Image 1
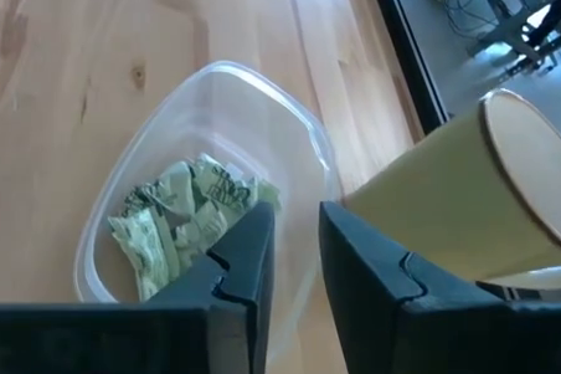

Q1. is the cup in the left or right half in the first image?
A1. Right

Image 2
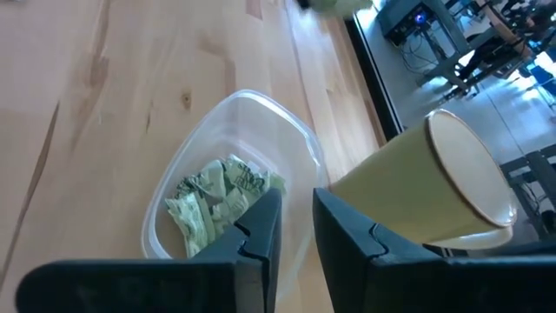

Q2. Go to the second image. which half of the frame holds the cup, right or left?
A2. Right

